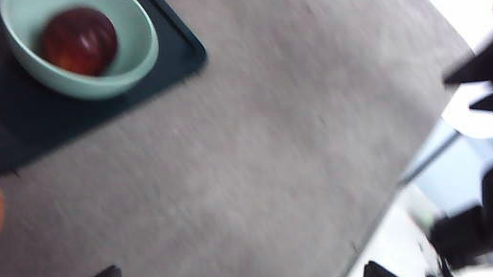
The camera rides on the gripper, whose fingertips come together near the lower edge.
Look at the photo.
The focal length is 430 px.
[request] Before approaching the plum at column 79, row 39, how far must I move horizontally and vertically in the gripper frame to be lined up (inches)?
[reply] Left by 5.2 in, up by 1.9 in.
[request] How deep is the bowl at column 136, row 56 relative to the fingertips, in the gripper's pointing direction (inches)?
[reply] About 11.7 in.
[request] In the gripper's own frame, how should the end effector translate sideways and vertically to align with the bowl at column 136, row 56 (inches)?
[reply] Left by 3.8 in, up by 1.2 in.
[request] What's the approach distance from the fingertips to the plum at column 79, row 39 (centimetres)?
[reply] About 26.0 cm.
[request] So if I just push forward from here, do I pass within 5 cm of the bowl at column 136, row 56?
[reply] No.
